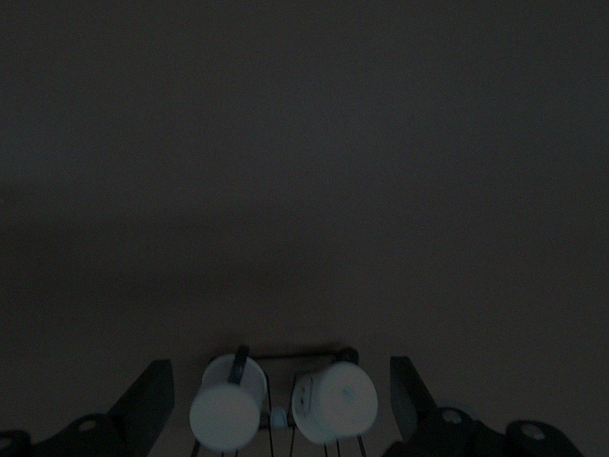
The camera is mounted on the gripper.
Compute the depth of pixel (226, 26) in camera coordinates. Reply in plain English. About 50.9 cm.
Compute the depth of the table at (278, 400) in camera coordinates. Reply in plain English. Estimated at 61.8 cm.
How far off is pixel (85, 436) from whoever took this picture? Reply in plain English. Depth: 9.8 cm.
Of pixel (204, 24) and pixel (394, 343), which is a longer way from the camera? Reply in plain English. Pixel (394, 343).
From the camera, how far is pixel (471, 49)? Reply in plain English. It's roughly 53.1 cm from the lens.
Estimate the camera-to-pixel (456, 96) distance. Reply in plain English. Maybe 54.3 cm.
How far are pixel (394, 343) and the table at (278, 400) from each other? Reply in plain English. About 21.7 cm apart.
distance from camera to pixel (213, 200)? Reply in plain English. Depth: 55.2 cm.
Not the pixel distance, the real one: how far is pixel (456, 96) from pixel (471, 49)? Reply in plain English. It's about 6.9 cm.
